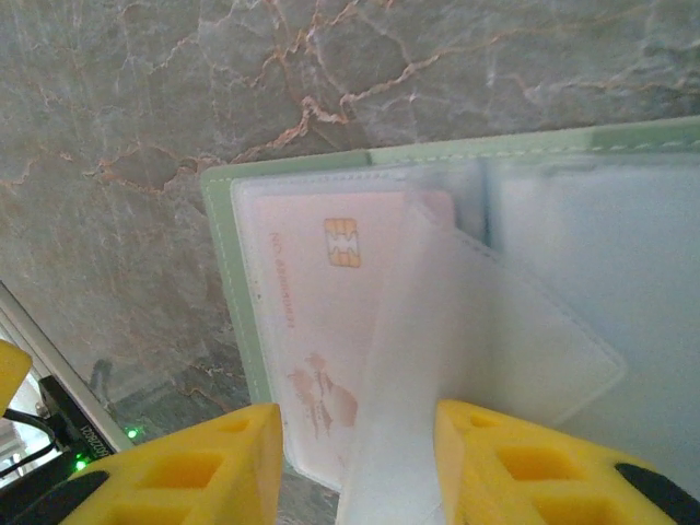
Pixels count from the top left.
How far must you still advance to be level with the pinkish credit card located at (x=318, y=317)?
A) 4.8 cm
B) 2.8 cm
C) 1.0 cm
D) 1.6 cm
B
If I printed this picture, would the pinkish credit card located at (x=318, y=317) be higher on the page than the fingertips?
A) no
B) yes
B
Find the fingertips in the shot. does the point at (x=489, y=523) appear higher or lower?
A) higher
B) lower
B
